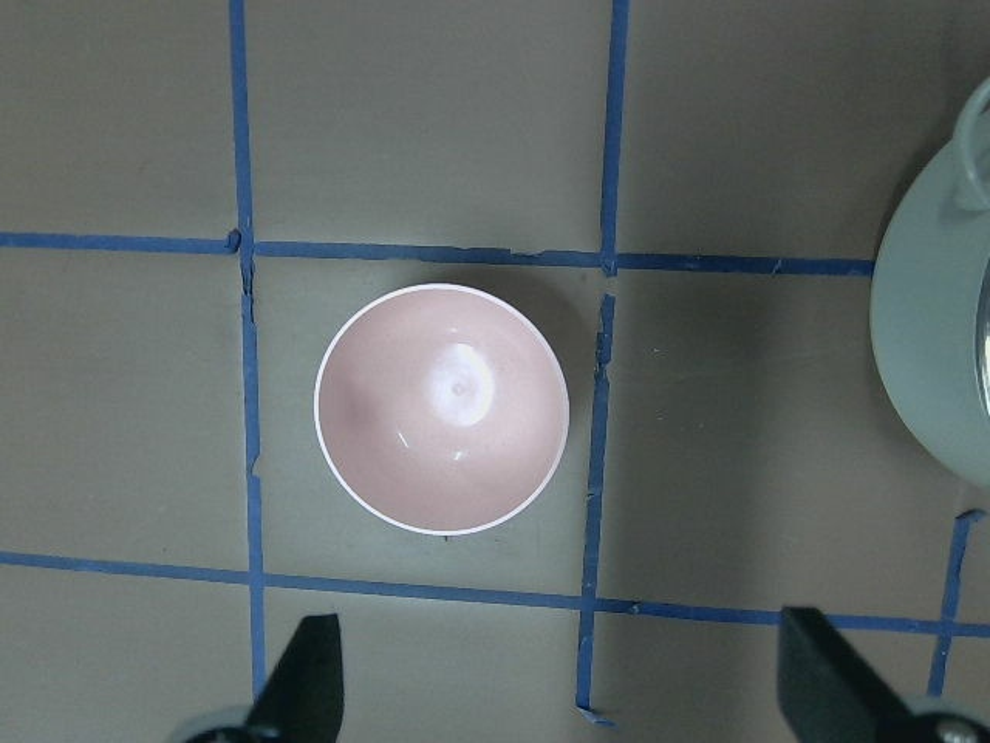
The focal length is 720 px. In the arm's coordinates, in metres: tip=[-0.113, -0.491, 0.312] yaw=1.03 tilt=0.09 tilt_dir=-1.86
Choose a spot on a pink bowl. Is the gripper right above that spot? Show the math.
Pink bowl: pixel (441, 393)
Going straight down, the gripper lands at: (562, 415)
Error right in the image: about -0.080 m
Error up in the image: about 0.003 m
Image right, in the arm's axes = (cos(yaw), sin(yaw)) = (cos(1.03), sin(1.03)) = (0.515, 0.857)
Image up, in the arm's axes = (-sin(yaw), cos(yaw)) = (-0.857, 0.515)
Move = error right * image right + error up * image up = -0.080 * (0.515, 0.857) + 0.003 * (-0.857, 0.515) = (-0.044, -0.067) m
New position = tip + move = (-0.113, -0.491) + (-0.044, -0.067) = (-0.157, -0.558) m
Length of the move = sqrt((-0.044)^2 + (-0.067)^2) = 0.080 m
Lined up (within 0.02 m)? 0.080 >= 0.02, so no
